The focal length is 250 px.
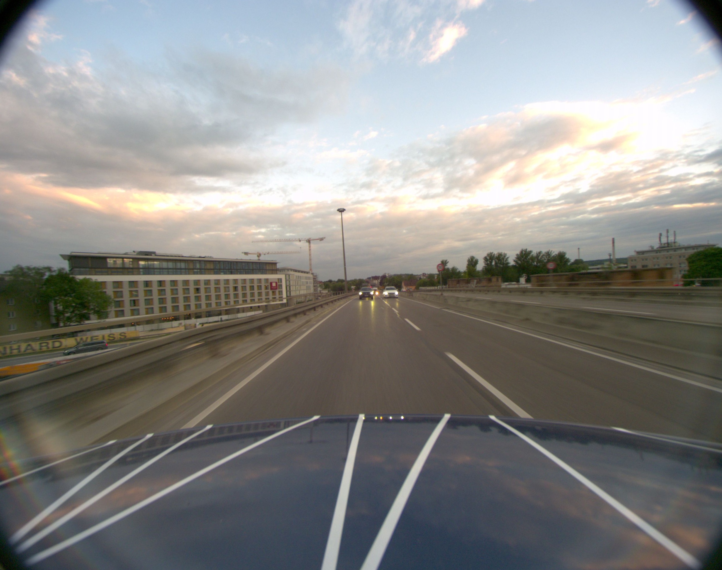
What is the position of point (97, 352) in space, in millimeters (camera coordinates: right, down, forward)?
(-42569, 10399, 40736)

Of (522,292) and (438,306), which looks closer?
(438,306)

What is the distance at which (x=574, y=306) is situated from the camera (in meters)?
13.7

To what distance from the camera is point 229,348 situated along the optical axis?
588 cm

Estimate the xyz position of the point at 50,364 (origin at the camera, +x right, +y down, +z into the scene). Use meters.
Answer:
(-40.15, 9.86, 32.60)

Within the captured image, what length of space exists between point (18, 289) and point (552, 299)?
94351 mm

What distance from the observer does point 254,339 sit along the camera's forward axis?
716 cm

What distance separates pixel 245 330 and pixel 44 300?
91.0 meters

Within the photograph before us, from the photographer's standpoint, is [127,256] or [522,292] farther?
[127,256]

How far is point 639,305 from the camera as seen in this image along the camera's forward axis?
13.6 meters

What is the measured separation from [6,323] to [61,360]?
38762 millimetres

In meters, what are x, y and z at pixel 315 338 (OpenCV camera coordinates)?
(-1.53, 1.66, 8.25)

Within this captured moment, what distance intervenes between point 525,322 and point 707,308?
29.5ft

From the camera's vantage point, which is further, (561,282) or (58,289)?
(58,289)

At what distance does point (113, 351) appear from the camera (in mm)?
41863

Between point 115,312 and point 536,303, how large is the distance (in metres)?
104

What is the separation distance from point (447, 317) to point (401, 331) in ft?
14.9

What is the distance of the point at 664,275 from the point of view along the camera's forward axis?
19797 millimetres

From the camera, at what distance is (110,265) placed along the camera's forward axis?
251 feet

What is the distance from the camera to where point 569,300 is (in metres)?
18.3

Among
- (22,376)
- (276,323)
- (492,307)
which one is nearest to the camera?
(276,323)

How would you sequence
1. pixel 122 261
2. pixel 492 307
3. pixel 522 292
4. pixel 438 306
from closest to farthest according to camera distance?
pixel 492 307, pixel 438 306, pixel 522 292, pixel 122 261

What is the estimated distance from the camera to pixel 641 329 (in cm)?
539
